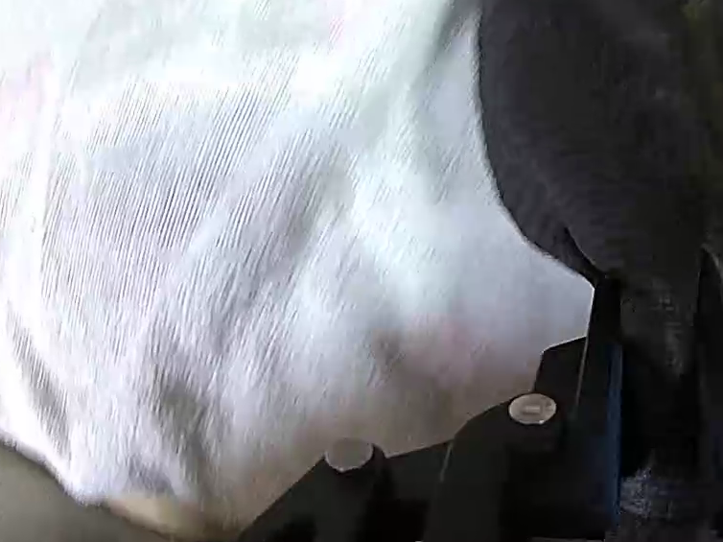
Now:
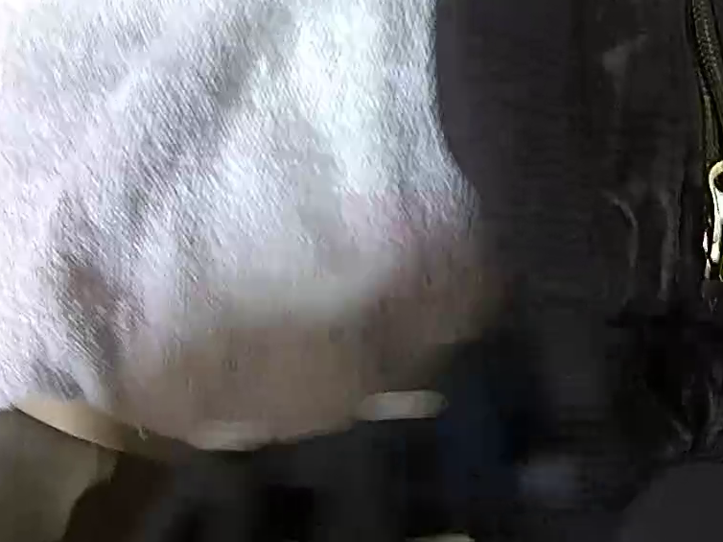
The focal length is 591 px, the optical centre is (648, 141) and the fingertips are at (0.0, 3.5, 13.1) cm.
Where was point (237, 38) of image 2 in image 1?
[304, 191]
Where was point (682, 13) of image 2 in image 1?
[705, 124]
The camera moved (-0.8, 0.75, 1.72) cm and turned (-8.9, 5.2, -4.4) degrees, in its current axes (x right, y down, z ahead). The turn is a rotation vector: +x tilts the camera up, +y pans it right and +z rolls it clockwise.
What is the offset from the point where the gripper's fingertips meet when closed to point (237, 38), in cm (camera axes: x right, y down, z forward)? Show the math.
Match in image 1: (304, 191)
Lens distortion: too large to triangulate
Depth by eye ~ 11.9 cm
Right of the camera ~ -10.2 cm
Down from the camera ~ -2.5 cm
From the fingertips = (right, down, depth) - fingertips = (-10.2, -2.5, 11.9) - (0.0, 3.5, 13.1) = (-10.2, -6.0, -1.2) cm
Between the fingers? no
